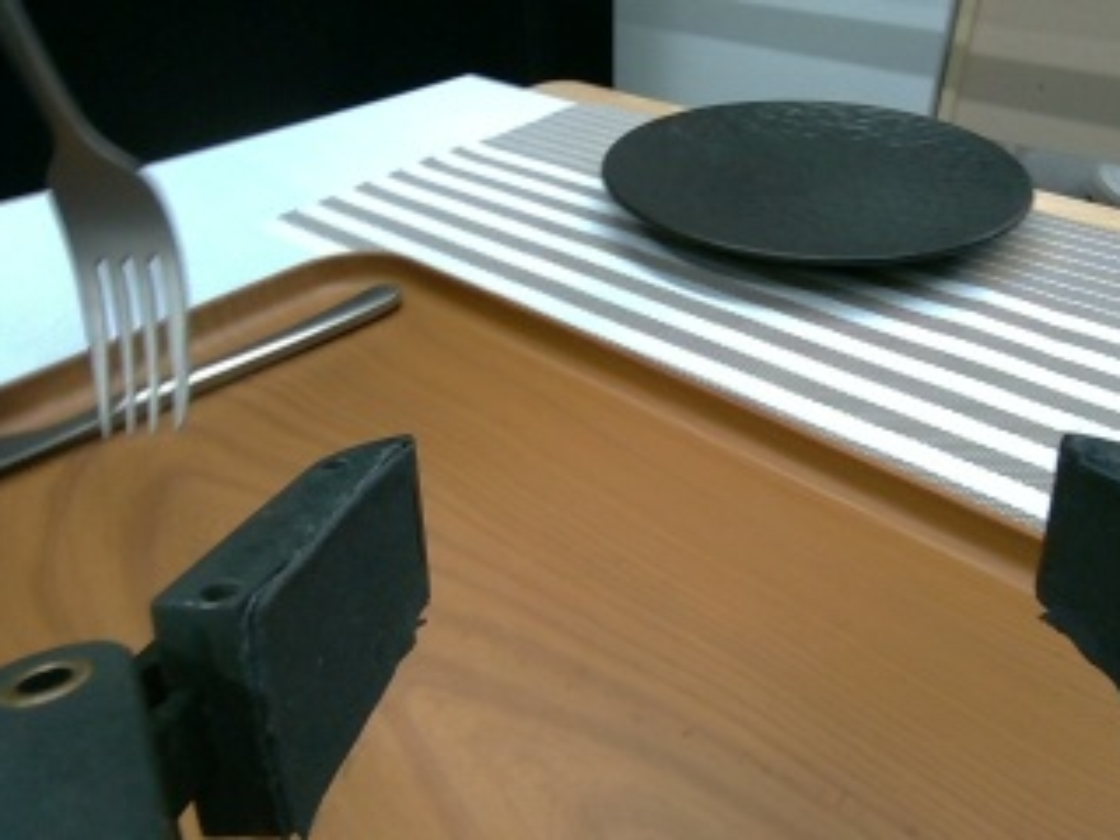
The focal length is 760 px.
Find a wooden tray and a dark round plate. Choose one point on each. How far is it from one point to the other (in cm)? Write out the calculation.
Wooden tray: at (736, 656), depth ≈ 18.1 cm
Dark round plate: at (789, 183), depth ≈ 39.6 cm
Offset across the image ≈ 18.5 cm
Depth offset = 39.6 - 18.1 = 21.5 cm
Straight-line distance = √(offset across the image² + depth offset²) = √(18.5² + 21.5²) = 28.4 cm
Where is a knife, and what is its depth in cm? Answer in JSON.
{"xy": [12, 449], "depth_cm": 23.1}
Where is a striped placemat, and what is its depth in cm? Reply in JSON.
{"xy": [1093, 330], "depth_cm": 29.9}
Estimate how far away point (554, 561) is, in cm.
20.4
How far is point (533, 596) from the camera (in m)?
0.20
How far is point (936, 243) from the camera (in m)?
0.32
